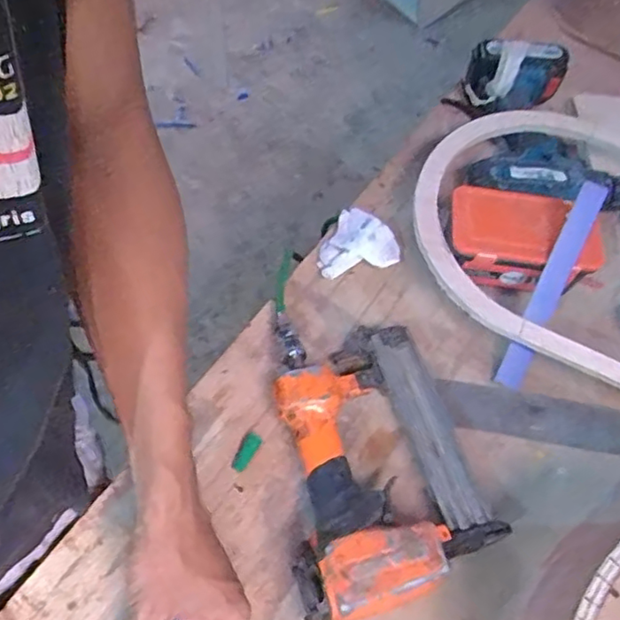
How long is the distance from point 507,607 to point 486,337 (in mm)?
233

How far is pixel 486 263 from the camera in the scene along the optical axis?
22.69 inches

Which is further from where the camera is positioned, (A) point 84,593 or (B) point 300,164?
(B) point 300,164

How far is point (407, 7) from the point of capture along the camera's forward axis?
180.8cm

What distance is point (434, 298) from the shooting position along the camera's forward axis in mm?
592

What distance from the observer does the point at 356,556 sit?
432 millimetres

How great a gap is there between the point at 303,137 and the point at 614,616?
1415 millimetres

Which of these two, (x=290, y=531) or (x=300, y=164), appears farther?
(x=300, y=164)

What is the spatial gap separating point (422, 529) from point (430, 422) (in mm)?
102

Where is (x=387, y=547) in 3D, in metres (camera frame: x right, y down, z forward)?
(0.056, 0.171, 0.435)

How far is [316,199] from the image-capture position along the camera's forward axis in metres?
1.51

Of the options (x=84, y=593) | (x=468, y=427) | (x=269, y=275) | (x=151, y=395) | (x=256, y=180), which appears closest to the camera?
(x=151, y=395)

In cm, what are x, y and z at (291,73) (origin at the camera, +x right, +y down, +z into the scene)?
(-5.3, -68.9, 178.2)

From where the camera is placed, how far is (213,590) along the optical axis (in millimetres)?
400

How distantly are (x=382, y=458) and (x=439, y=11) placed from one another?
5.185 ft

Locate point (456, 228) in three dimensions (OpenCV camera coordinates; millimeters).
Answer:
(138, -77, 572)

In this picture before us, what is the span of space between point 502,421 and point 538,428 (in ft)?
0.10

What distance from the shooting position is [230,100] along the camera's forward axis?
1.73 meters

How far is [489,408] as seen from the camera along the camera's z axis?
0.54 meters

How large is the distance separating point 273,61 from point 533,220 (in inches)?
57.09

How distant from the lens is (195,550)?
41.0 cm

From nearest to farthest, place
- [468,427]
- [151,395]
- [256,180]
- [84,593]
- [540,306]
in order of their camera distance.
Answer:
[151,395] < [84,593] < [468,427] < [540,306] < [256,180]

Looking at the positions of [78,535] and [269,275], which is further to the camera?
[269,275]
